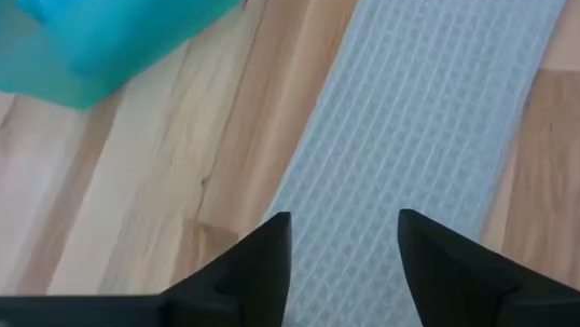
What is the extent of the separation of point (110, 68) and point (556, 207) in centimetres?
28.6

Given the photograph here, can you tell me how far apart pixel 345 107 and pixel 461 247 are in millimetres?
132

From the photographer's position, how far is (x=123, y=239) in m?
0.23

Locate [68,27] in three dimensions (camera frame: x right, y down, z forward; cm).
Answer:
(-13.8, -8.5, 22.5)

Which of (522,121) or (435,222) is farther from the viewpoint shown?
(522,121)

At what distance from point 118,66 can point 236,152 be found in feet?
0.39

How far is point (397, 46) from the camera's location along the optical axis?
195 millimetres

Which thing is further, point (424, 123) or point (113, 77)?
point (113, 77)

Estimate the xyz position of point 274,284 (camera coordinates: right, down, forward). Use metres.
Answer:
(-0.003, 0.028, 0.080)

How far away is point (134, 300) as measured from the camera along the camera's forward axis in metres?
0.04

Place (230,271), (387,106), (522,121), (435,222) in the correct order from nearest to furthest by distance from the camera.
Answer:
(230,271)
(435,222)
(522,121)
(387,106)

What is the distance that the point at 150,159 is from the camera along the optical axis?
0.795 ft

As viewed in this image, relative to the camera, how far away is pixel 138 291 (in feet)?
0.71

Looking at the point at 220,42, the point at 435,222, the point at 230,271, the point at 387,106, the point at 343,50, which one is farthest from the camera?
the point at 220,42

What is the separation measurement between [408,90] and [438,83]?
16 millimetres

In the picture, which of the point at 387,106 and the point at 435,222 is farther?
the point at 387,106

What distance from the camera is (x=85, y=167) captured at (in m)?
0.26

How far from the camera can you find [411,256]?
3.62 inches

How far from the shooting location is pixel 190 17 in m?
0.25

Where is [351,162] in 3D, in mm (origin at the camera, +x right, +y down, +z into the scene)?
(34, -1, 187)

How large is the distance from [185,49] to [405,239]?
8.73 inches

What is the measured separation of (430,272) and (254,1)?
0.735 ft

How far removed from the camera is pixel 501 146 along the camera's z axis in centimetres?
16.0
